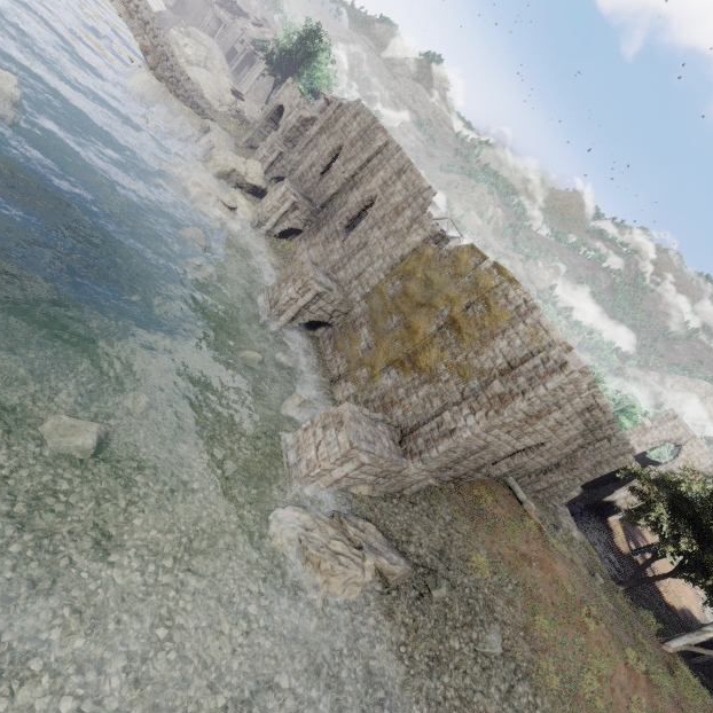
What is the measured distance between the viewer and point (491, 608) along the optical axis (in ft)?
45.1

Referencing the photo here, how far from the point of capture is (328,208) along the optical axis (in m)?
25.7

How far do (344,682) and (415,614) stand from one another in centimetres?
341

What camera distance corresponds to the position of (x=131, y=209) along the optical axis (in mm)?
18168

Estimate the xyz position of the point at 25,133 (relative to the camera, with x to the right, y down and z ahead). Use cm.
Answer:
(-1464, -988, 1629)

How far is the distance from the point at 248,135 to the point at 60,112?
17.6 meters

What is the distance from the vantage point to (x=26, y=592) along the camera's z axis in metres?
6.92

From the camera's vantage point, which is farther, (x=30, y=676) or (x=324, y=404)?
(x=324, y=404)

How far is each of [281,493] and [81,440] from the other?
5989mm

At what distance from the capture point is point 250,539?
10.7 metres

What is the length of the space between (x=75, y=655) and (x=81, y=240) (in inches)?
553

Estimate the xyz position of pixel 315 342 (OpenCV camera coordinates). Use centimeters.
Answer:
(-227, -81, 2057)

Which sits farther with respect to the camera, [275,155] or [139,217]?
[275,155]

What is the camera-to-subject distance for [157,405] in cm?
1183

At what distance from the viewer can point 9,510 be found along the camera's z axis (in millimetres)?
7573

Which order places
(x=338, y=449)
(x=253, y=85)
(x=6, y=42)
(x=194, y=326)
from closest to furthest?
(x=338, y=449)
(x=194, y=326)
(x=6, y=42)
(x=253, y=85)

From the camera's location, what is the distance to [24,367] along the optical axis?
9.82 m

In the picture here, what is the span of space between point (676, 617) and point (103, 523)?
1648 inches

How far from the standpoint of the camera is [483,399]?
13.2 meters

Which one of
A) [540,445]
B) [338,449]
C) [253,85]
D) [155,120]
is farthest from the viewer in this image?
[253,85]

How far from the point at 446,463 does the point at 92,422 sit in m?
11.7

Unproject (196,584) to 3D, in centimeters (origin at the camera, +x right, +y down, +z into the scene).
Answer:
(-392, 558, 899)
